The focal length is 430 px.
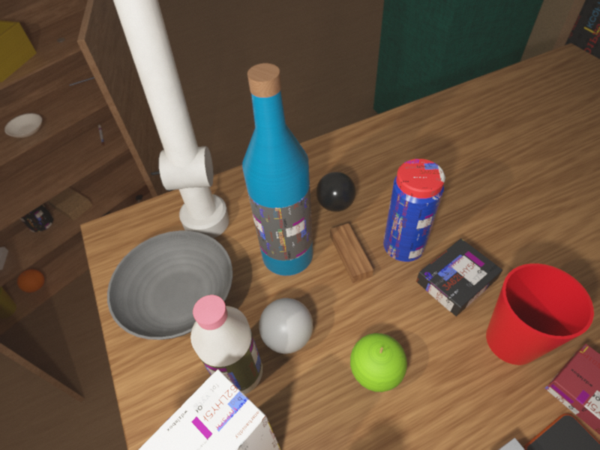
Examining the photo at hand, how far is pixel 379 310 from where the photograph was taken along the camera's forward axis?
1.870 ft

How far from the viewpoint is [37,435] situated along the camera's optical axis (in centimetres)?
121.4

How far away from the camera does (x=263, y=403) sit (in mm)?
504

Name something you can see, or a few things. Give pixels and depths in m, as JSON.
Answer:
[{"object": "jar", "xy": [412, 208], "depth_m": 0.518}, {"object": "ball", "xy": [336, 191], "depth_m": 0.632}, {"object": "bottle", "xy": [277, 179], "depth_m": 0.460}]

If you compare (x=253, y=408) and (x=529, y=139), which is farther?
(x=529, y=139)

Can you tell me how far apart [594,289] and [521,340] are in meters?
0.200

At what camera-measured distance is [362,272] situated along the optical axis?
586 mm

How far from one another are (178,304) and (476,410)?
397 millimetres

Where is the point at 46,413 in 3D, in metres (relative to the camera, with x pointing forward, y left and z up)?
(1.250, 0.744, -0.553)

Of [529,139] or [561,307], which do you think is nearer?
[561,307]

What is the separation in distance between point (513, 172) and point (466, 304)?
28.6 centimetres

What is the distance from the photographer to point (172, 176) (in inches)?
21.97

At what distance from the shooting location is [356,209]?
0.679 metres

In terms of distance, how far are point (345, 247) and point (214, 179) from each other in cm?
26.9

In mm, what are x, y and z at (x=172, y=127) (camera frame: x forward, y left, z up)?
(514, 153, 117)

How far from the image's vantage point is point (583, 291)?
17.84 inches

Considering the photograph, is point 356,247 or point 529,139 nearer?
point 356,247

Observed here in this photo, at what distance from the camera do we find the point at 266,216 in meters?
0.509
